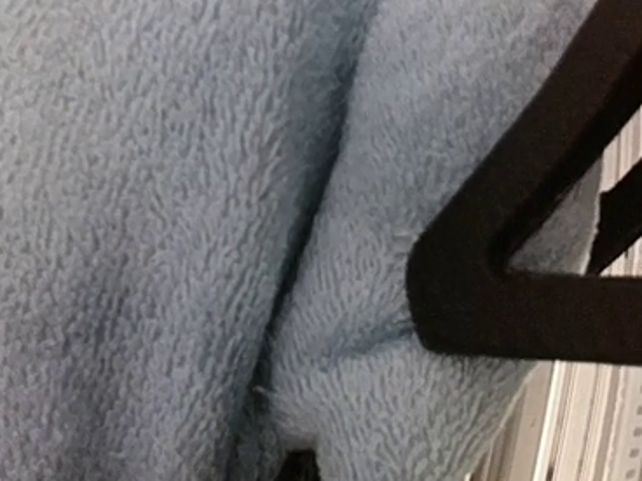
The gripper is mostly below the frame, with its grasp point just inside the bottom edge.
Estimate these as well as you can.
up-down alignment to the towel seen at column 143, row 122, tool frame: up by 60 mm
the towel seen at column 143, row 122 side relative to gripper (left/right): left
